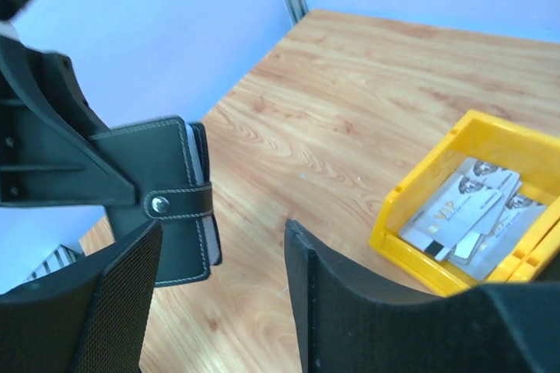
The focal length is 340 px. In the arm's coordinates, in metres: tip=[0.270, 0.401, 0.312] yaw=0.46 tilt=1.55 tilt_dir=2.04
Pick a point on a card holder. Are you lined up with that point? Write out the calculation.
Card holder: pixel (155, 148)
Spot straight below the gripper: (344, 359)
Error right in the image ≈ -0.045 m
Error up in the image ≈ 0.066 m
Image right, in the arm's axes = (cos(yaw), sin(yaw)) = (cos(0.46), sin(0.46)) = (0.896, 0.444)
Image up, in the arm's axes = (-sin(yaw), cos(yaw)) = (-0.444, 0.896)
Move = error right × image right + error up × image up = -0.045 × (0.896, 0.444) + 0.066 × (-0.444, 0.896) = (-0.070, 0.039) m
Goal = tip + move = (0.270, 0.401) + (-0.070, 0.039) = (0.200, 0.440) m
Length of the move = √((-0.070)² + 0.039²) = 0.080 m
Lined up (within 0.02 m)? 0.080 ≥ 0.02, so no
